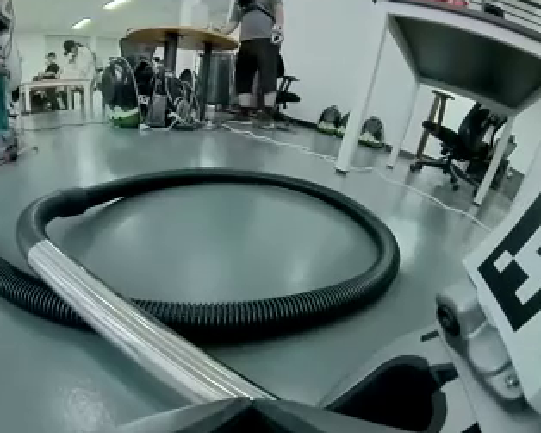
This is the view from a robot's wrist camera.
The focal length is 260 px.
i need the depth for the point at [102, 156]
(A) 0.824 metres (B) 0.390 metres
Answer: (A) 0.824 metres
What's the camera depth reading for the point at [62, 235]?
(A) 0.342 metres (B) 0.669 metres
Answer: (A) 0.342 metres
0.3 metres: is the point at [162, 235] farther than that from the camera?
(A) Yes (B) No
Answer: (A) Yes
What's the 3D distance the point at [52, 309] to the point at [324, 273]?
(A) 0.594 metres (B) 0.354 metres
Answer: (B) 0.354 metres
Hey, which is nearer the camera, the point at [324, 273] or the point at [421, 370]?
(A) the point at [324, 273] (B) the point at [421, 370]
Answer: (B) the point at [421, 370]
